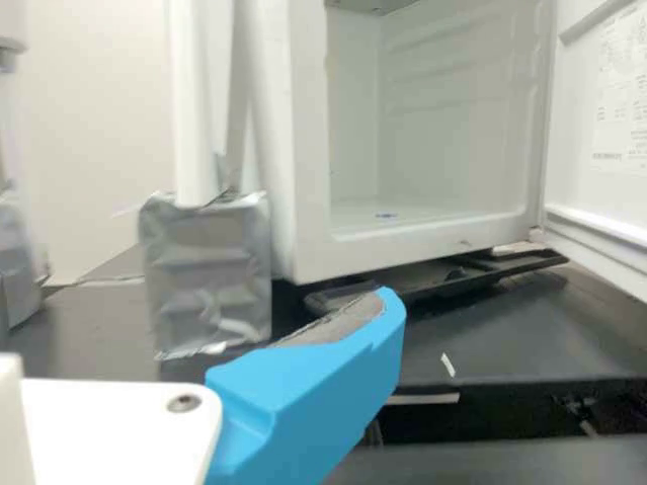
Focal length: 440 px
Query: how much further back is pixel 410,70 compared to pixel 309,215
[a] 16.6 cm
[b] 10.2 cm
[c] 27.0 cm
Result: c
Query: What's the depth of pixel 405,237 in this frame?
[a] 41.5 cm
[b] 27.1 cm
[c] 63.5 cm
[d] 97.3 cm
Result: a
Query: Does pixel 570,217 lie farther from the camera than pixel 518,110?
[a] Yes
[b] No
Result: b
